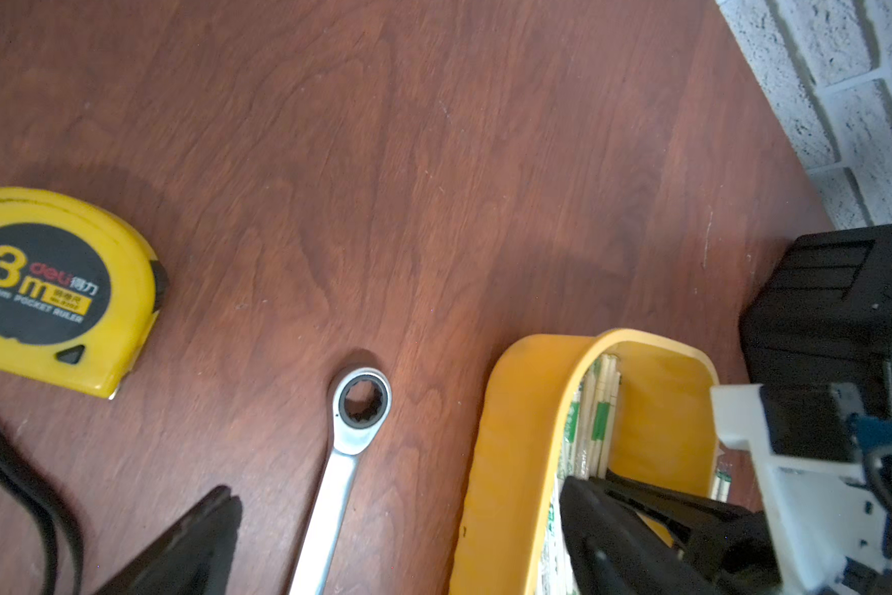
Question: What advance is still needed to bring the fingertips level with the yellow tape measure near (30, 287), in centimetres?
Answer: The gripper's remaining advance to be level with the yellow tape measure near (30, 287) is 2.9 cm.

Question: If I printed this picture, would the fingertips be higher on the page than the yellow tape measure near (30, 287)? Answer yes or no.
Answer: No.

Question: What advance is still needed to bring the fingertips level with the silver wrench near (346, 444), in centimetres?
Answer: The gripper's remaining advance to be level with the silver wrench near (346, 444) is 5.5 cm.

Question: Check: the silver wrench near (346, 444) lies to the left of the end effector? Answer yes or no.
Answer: yes

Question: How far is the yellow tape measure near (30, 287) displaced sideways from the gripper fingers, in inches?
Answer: Seen from the wrist camera, the yellow tape measure near (30, 287) is offset from the fingertips by 4.4 in to the left.

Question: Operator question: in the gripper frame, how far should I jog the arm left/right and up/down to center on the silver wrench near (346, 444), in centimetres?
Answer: Aligning the claw with the silver wrench near (346, 444) in the end effector's frame takes 2.9 cm to the left and 4.8 cm down.

